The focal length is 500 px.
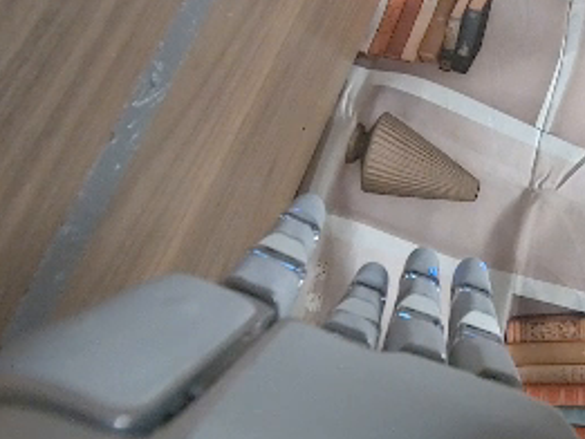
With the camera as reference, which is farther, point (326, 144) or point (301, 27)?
point (326, 144)

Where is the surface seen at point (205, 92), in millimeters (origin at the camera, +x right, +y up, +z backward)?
(-38, 58, -280)

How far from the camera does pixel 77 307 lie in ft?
0.828

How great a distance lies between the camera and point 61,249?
22.8 cm

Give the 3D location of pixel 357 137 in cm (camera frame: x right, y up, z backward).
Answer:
(6.6, 7.4, -49.7)

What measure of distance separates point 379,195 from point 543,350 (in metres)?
0.213

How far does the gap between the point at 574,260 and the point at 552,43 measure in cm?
22.4

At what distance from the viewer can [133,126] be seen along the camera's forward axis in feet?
0.783

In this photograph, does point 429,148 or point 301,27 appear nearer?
point 301,27

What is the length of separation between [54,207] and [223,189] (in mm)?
134

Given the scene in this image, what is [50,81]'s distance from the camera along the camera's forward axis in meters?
0.192

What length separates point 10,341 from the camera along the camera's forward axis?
22.2 cm

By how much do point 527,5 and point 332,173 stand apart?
0.920ft

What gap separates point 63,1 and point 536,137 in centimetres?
43.6

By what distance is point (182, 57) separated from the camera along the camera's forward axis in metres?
0.250

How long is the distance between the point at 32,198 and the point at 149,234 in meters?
0.079

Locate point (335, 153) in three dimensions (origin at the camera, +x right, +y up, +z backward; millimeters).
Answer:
(44, 59, -498)

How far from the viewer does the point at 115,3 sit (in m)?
0.204

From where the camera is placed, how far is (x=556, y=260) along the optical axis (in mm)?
445

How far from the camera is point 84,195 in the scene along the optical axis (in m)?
0.228
